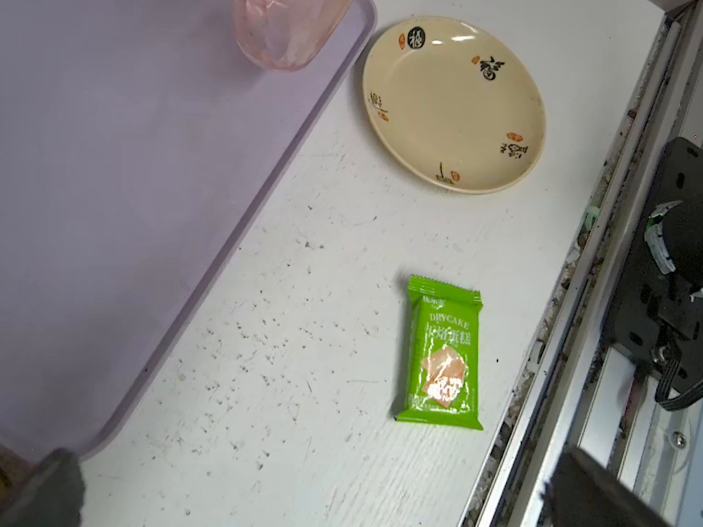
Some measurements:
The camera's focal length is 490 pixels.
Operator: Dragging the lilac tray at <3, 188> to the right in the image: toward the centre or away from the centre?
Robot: toward the centre
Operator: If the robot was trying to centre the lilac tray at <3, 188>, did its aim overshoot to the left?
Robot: no
